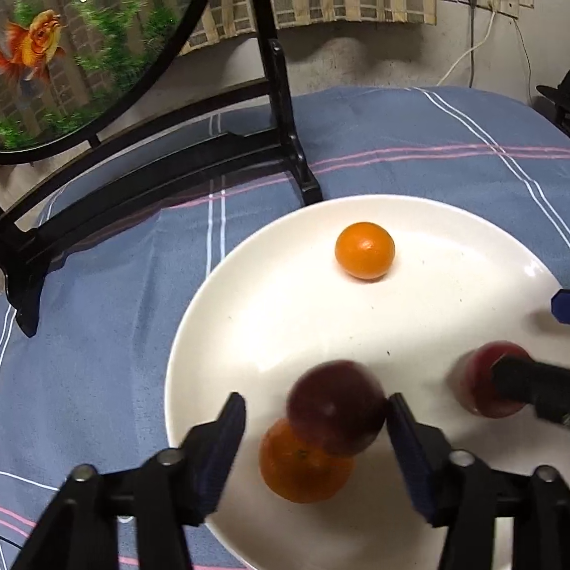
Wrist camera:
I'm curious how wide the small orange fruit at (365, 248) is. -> 3.8cm
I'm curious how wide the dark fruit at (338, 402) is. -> 3.6cm
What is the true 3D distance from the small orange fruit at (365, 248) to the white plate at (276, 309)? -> 6.9cm
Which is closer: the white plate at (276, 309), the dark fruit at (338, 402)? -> the dark fruit
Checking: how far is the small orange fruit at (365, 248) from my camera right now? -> 18.6cm
